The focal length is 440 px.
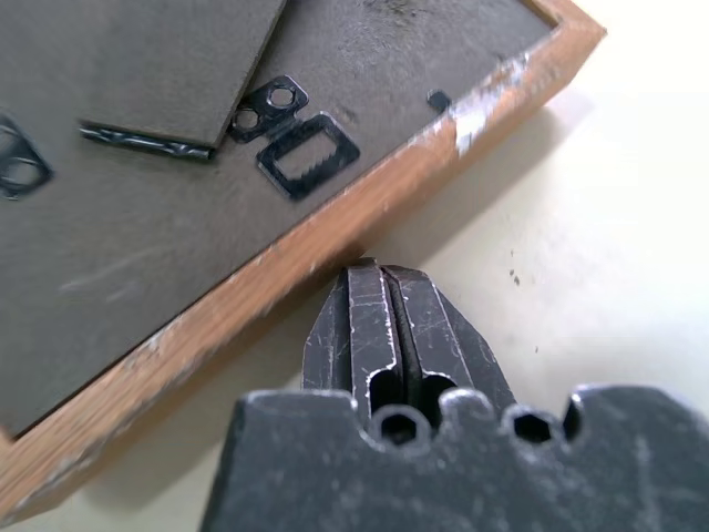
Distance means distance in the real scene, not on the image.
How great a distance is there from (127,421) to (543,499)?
70 millimetres

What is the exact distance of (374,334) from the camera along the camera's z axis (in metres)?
0.068

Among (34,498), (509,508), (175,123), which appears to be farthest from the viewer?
(175,123)

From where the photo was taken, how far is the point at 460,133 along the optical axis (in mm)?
97

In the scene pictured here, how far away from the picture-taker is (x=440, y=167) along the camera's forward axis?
95mm

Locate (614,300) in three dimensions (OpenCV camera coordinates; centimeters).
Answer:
(6.8, 0.9, 11.0)

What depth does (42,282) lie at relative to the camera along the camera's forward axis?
91 mm

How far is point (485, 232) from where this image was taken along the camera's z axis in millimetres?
118

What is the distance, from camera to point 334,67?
0.107 m

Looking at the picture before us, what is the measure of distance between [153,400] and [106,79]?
0.078 m

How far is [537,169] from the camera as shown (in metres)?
0.125

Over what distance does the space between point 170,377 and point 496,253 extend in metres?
0.084

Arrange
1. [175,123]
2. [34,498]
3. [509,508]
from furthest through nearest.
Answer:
[175,123]
[34,498]
[509,508]

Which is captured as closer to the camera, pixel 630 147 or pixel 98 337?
pixel 98 337

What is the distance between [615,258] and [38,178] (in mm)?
143

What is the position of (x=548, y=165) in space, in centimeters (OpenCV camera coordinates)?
(5.8, -2.9, 12.5)

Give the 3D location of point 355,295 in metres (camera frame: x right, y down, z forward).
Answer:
(0.001, 0.005, 0.080)

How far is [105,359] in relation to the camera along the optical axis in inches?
3.30

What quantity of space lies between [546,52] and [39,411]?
0.133 metres

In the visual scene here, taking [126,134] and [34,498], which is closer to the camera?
[34,498]

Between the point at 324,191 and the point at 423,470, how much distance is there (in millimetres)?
65

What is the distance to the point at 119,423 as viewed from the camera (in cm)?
7.9

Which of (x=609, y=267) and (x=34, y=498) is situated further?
(x=609, y=267)
